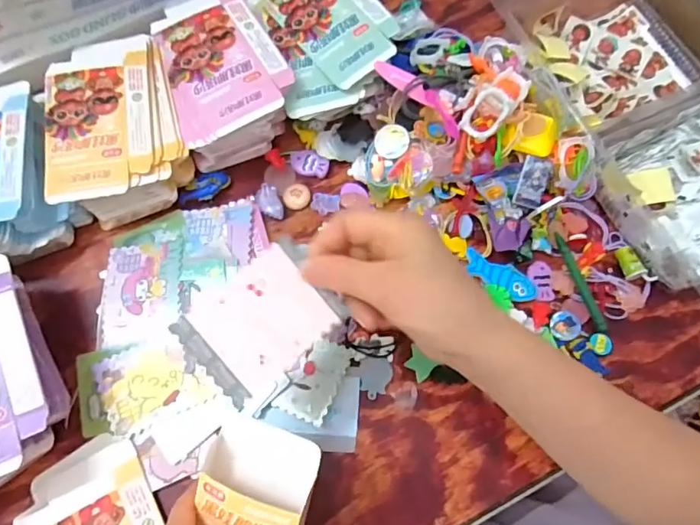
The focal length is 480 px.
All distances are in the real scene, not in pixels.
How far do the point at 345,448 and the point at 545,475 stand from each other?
0.15m

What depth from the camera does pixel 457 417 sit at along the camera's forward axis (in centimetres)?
36.7

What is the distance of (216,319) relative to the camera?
0.28 m

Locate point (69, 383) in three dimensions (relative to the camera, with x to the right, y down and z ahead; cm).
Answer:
(-21.7, 9.3, 37.8)

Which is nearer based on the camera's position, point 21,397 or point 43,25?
point 21,397

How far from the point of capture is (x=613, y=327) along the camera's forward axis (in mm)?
390

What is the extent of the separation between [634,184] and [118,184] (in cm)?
41.3

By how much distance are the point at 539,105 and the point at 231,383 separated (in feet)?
1.13

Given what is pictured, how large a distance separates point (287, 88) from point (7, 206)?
23.2 centimetres

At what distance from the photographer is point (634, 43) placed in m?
0.48

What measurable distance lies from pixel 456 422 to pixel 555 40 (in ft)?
1.25

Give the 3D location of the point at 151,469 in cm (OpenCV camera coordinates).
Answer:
(-14.3, 15.0, 35.2)

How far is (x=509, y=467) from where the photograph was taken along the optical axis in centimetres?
35.2

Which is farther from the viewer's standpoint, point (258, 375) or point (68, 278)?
point (68, 278)

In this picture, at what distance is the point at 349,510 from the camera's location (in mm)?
345

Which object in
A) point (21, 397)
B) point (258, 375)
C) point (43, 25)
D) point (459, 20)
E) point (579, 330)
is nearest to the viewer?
point (258, 375)

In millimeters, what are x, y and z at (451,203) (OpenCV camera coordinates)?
(89, -51, 412)

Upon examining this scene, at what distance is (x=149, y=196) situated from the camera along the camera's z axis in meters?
0.41

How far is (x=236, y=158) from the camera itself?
43.3 cm

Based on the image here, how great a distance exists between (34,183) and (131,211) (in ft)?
0.24

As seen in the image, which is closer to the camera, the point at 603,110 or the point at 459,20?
the point at 603,110

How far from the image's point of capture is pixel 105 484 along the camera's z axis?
0.35 m

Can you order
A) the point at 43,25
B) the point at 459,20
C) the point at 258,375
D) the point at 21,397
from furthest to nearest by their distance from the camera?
the point at 459,20, the point at 43,25, the point at 21,397, the point at 258,375
